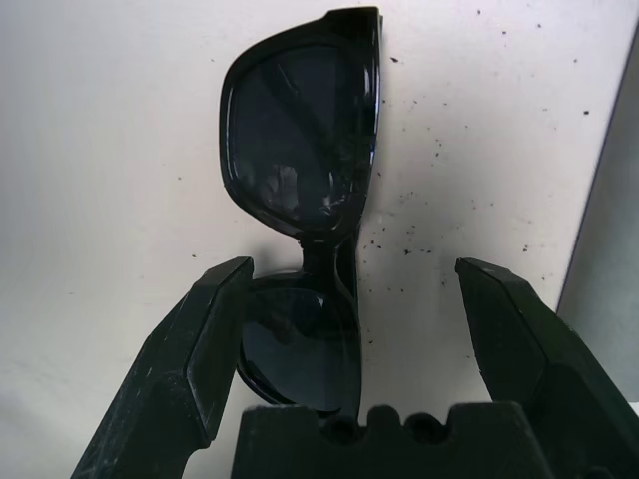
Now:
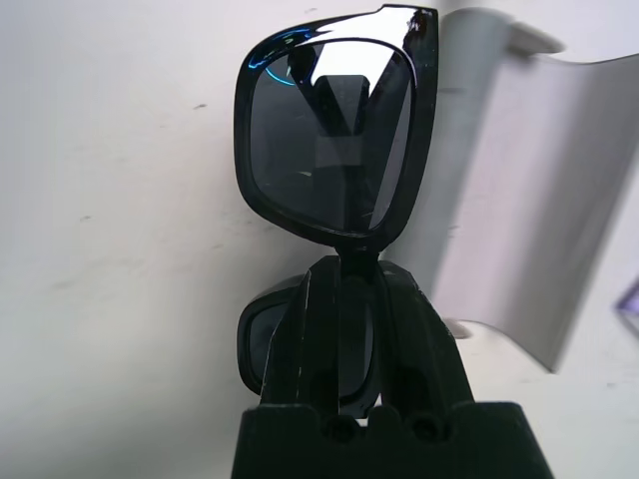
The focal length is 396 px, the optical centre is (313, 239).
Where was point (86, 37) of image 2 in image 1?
[202, 51]
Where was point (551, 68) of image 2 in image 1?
out of view
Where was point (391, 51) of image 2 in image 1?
moved
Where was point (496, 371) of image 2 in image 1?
out of view
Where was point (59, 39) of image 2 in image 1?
[175, 60]
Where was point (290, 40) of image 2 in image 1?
moved
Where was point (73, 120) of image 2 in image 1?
[196, 148]
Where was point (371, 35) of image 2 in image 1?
moved
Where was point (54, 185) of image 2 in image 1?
[184, 221]
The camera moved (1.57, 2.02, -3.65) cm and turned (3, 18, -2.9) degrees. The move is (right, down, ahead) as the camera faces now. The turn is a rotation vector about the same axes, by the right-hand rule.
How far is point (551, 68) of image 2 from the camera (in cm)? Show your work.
Match in image 1: out of view, so can't triangulate
Depth ~ 21.0 cm
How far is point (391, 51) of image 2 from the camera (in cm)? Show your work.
Match in image 1: it moved, so can't triangulate
Depth ~ 10.2 cm
